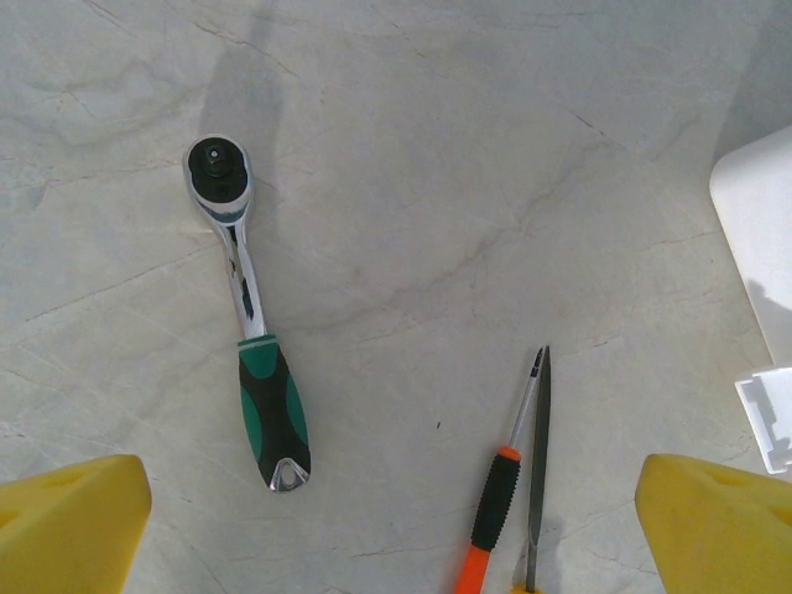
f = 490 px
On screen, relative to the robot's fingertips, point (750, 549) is lower.
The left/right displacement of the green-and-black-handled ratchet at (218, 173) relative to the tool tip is 0.071 meters left.
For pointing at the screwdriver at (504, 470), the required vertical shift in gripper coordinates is down.
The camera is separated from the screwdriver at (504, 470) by 0.224 meters.
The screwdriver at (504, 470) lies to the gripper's right.
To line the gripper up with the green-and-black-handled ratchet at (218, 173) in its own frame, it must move 0.031 meters up.
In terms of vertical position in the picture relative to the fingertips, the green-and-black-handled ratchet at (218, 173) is further up.
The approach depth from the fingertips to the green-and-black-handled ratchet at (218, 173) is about 0.135 meters.
